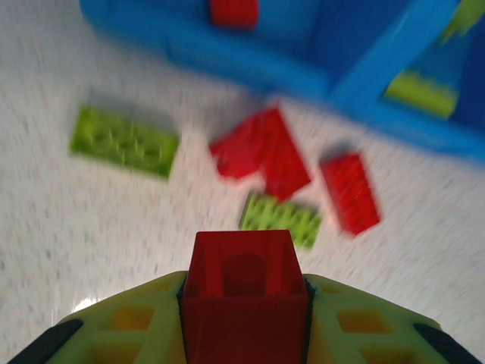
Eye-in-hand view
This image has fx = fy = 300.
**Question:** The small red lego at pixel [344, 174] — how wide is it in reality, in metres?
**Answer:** 0.031 metres

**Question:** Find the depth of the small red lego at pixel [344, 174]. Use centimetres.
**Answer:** 22.9 centimetres

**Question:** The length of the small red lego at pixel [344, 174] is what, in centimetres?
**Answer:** 6.3 centimetres

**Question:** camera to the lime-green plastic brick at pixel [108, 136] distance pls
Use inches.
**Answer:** 7.3 inches

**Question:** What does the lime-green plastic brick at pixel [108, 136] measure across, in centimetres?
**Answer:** 2.9 centimetres

